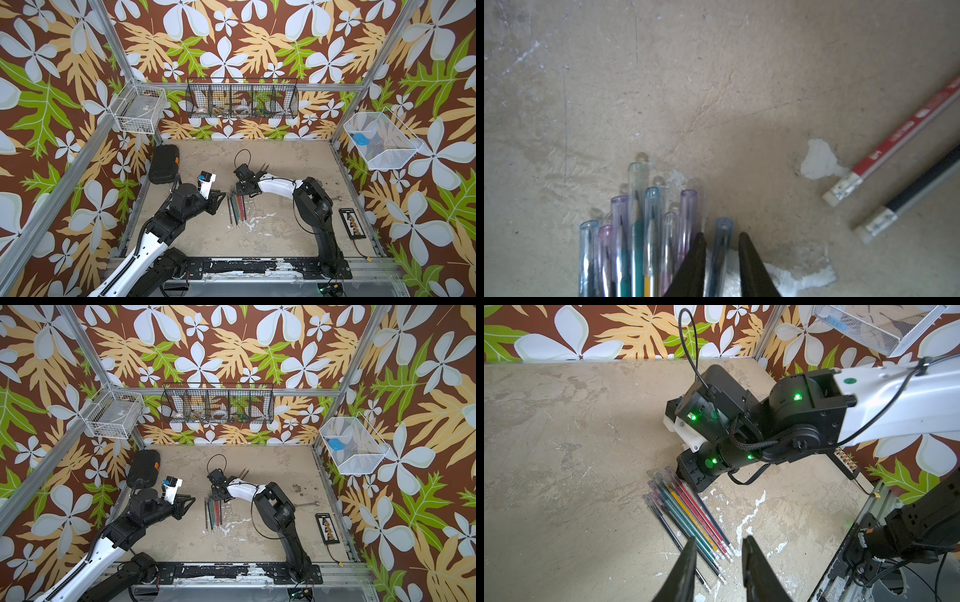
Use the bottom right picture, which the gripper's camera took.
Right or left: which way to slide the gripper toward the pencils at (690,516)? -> left
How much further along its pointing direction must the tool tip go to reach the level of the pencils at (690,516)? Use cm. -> 17.1
